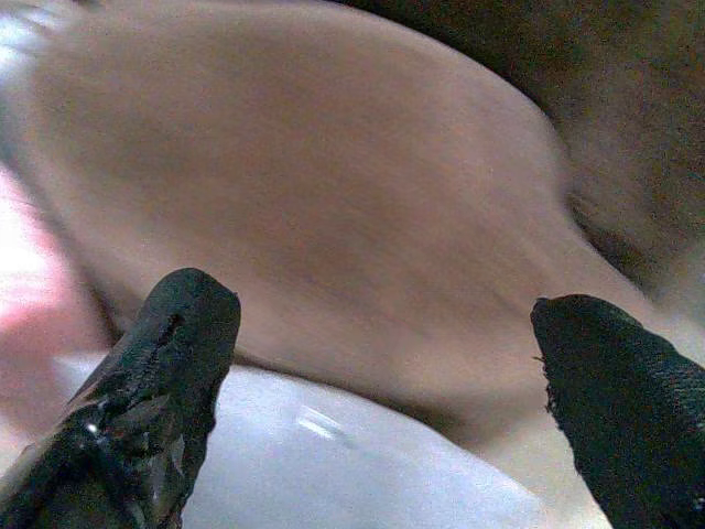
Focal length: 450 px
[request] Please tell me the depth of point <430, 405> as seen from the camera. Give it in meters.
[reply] Close to 0.293 meters.
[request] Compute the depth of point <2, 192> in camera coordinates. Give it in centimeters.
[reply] Looks like 38.3 centimeters.
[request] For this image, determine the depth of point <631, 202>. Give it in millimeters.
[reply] It's 336 millimeters away.
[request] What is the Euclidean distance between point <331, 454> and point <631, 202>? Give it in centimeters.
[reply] 28.6 centimeters
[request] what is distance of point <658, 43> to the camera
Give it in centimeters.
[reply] 34.2 centimeters.
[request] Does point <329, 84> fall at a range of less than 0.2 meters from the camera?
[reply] No.
